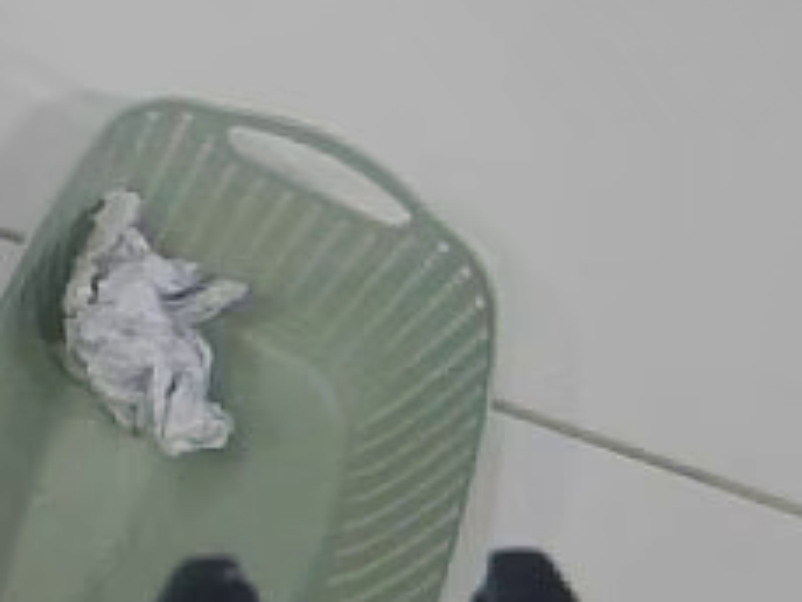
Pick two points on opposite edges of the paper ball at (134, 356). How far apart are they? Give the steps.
Physical size ~ 5.7 cm
Opposite edges: (97, 402), (205, 273)
Size in the image = sqrt((205 - 97)**2 + (402 - 273)**2) = 168 px
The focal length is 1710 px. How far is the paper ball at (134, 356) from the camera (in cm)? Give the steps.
Depth = focal length * physical size / size in the image = 1710 * 5.7 / 168 = 58.0 cm
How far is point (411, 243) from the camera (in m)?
0.591
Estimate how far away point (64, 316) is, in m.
0.568
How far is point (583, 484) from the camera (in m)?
0.665
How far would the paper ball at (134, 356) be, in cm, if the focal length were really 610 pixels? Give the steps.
Depth = focal length * physical size / size in the image = 610 * 5.7 / 168 = 20.7 cm
